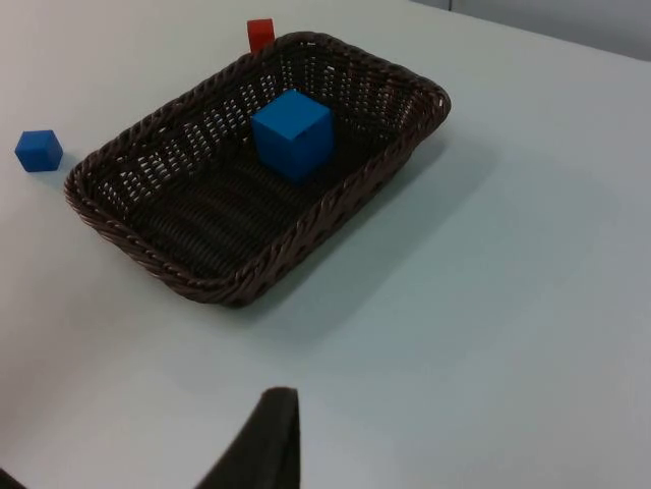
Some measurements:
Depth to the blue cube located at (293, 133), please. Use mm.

505 mm from the camera.

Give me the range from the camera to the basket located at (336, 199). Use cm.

Its depth is about 45.9 cm.

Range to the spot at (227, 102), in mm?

Depth: 561 mm.

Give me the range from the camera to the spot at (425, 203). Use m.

0.539 m, roughly.

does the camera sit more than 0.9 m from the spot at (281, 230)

no

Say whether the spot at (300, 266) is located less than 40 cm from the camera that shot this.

no

